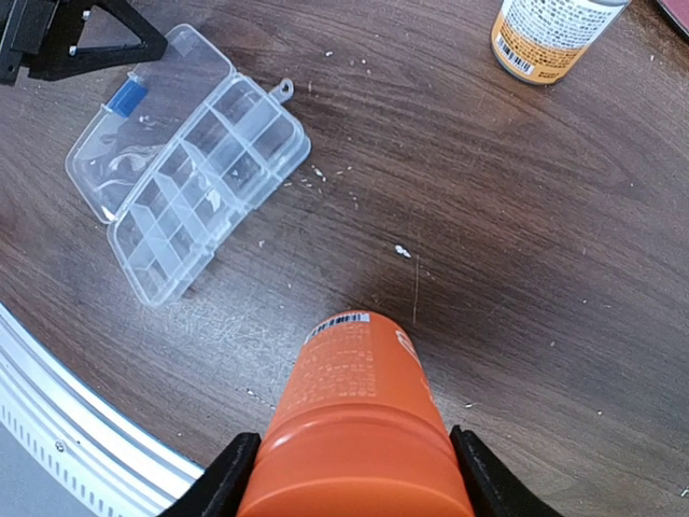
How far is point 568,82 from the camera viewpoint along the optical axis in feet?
0.589

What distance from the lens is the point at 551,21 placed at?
0.123 metres

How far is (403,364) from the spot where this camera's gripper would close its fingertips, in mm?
34

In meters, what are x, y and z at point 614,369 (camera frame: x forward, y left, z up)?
(0.175, -0.161, -0.069)

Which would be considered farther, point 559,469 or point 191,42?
point 191,42

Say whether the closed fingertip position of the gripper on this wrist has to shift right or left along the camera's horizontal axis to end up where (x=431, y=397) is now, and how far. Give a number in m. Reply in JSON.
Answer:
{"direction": "right", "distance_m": 0.023}

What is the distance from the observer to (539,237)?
7.16 inches

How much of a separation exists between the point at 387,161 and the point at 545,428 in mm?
181

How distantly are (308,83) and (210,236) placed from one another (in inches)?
4.17

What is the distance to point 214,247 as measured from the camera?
201 mm

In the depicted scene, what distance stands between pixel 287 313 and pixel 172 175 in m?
0.112

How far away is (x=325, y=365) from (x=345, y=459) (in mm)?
51

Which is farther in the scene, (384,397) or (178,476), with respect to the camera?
(178,476)

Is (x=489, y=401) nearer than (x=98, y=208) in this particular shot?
Yes

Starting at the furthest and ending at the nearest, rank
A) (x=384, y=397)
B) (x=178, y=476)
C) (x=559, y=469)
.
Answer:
(x=178, y=476), (x=559, y=469), (x=384, y=397)

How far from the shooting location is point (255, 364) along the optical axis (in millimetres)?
198

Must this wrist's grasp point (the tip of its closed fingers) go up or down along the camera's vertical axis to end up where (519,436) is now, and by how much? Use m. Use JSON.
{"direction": "down", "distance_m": 0.052}

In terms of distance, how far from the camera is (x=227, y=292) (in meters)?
0.200

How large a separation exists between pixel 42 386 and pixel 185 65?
281mm

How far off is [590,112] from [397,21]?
0.430 ft

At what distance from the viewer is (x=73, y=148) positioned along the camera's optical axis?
8.52 inches

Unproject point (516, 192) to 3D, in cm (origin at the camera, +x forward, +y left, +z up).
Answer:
(18.4, -9.1, 3.5)

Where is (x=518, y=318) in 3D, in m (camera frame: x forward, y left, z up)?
(0.183, -0.092, -0.034)

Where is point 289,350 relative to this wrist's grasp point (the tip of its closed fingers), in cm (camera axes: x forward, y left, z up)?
(10.4, 3.5, 0.2)

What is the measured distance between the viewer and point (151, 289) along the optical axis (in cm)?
20.6

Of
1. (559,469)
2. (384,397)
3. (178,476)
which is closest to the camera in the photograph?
(384,397)

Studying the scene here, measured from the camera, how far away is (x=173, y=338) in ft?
0.669
